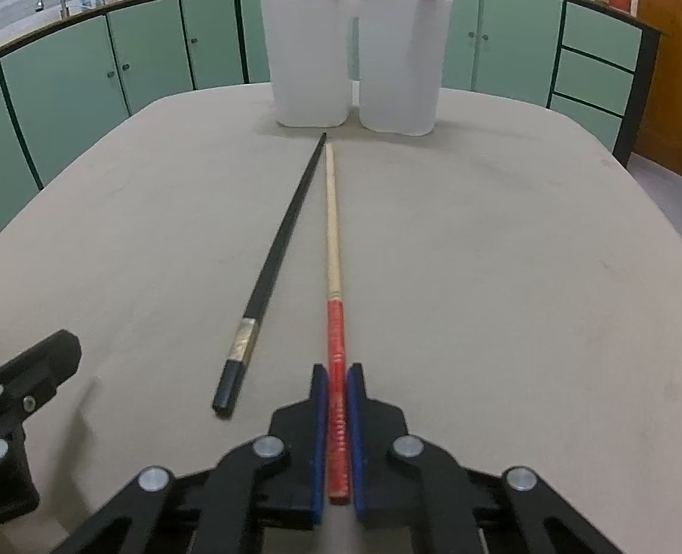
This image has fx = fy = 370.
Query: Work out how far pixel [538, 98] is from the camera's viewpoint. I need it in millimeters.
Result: Around 1357 millimeters.
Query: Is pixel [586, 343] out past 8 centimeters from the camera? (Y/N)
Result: Y.
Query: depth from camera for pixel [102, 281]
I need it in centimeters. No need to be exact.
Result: Around 17 centimeters.
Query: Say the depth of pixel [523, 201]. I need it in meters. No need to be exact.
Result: Around 0.22 meters.
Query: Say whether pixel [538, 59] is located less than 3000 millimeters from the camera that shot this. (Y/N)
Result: Y.
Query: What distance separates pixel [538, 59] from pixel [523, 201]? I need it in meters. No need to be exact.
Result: Around 1.56 meters.
